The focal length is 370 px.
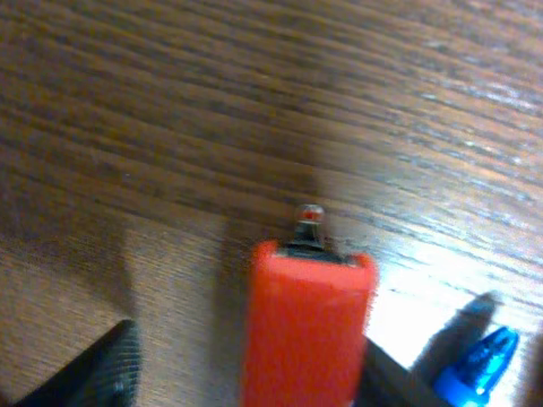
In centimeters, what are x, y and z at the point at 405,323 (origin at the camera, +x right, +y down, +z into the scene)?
(3.5, 3.2, 10.0)

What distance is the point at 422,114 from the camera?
8.4 centimetres

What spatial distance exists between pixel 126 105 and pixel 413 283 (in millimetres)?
83

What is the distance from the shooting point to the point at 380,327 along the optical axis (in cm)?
10.1

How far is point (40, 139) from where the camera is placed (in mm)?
87

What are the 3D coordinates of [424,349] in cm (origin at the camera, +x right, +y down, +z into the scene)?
(4.1, 3.9, 10.2)

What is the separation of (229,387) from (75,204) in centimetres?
6.9

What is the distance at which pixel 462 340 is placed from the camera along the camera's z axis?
0.101 metres

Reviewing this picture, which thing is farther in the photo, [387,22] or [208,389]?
[208,389]

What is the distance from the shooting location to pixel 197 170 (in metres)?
0.088

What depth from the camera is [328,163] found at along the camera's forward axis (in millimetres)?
87

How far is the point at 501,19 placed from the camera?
0.078 meters

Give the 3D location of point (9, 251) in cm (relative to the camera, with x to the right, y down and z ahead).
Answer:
(-7.4, 1.4, 9.7)

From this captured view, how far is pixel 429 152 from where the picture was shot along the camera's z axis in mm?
86

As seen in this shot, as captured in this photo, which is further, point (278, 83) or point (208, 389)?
point (208, 389)

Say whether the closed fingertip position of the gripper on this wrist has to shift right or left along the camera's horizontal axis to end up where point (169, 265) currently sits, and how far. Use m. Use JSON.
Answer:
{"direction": "left", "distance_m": 0.018}

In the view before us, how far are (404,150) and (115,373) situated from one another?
7.9 cm

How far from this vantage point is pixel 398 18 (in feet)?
0.256

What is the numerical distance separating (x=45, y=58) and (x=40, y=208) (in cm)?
3.8

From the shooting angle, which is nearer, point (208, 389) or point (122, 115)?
point (122, 115)

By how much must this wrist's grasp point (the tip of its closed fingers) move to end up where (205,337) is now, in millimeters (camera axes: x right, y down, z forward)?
(-10, 4, 9)

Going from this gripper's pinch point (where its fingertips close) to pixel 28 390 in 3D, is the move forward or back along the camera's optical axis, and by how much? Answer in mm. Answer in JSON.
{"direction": "forward", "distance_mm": 18}

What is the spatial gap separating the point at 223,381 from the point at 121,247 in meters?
0.051

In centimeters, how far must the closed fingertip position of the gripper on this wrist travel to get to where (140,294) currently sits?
2.9

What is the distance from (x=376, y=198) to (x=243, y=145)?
1.33 inches
